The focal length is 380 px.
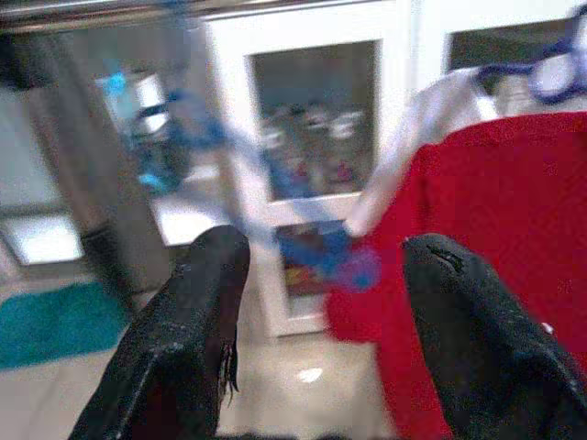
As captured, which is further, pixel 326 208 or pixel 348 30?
pixel 326 208

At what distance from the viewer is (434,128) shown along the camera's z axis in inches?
16.46

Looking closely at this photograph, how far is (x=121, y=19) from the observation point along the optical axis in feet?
0.74

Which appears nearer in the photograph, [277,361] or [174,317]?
[174,317]

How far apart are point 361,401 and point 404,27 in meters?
0.83

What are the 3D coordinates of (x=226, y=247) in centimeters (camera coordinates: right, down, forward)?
(-1.7, 0.6, 8.9)

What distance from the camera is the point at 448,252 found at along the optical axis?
0.272ft

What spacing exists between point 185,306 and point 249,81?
69.8 centimetres

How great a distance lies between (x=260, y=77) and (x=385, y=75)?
0.792 ft

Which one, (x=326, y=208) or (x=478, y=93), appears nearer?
(x=478, y=93)

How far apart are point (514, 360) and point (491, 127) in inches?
11.50

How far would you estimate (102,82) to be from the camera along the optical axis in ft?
3.24

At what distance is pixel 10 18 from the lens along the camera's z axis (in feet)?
0.72

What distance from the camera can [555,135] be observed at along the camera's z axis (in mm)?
287

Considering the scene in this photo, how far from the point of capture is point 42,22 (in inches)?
8.76

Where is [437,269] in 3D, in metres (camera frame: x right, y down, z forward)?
(0.031, 0.010, 0.081)

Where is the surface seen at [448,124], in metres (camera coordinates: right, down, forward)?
(0.164, -0.108, 0.398)

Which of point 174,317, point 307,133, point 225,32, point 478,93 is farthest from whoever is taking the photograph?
point 307,133

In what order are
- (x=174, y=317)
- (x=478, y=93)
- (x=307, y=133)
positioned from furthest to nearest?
(x=307, y=133) > (x=478, y=93) > (x=174, y=317)

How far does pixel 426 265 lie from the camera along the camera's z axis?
0.09m

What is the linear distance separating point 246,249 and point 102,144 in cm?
106.9

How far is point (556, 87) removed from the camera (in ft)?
0.94

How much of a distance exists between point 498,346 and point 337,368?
1006 millimetres
